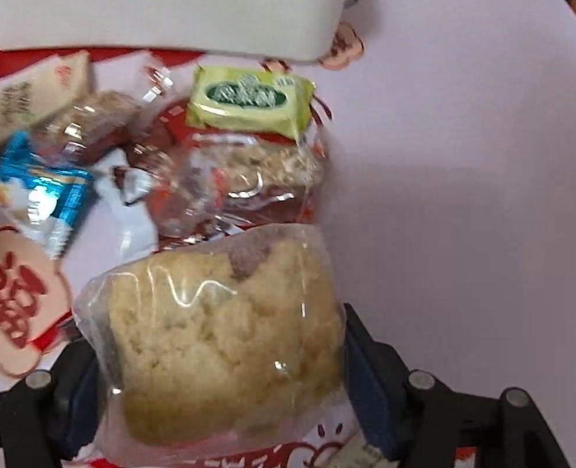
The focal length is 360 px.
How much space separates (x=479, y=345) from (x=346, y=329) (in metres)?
0.12

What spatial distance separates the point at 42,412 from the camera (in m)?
0.06

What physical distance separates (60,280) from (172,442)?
4.94 inches

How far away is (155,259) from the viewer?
0.10m

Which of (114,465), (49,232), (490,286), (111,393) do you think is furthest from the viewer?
(490,286)

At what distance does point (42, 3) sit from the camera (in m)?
0.16

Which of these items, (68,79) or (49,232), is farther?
(68,79)

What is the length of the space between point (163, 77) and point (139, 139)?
0.181 ft

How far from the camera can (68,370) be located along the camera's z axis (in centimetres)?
7.2

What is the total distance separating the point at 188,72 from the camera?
213 millimetres

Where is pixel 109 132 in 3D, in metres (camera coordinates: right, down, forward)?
(-0.093, -0.054, 0.166)

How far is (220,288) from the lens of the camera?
95 mm

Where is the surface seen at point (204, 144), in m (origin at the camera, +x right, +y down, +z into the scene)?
(-0.046, -0.050, 0.190)

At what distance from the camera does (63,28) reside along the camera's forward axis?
19.1cm

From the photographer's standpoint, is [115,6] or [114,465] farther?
[115,6]

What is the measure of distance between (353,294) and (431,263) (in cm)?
4.8

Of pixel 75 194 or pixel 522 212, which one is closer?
pixel 75 194

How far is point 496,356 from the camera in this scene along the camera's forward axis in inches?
6.67

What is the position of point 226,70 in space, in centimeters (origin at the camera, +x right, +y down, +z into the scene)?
(-3.5, -9.8, 19.5)

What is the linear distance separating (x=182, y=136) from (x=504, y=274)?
0.21m

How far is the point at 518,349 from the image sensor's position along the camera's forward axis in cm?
17.1

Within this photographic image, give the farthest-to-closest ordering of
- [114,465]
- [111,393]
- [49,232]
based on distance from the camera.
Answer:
[49,232], [114,465], [111,393]

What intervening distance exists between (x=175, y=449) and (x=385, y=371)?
60mm
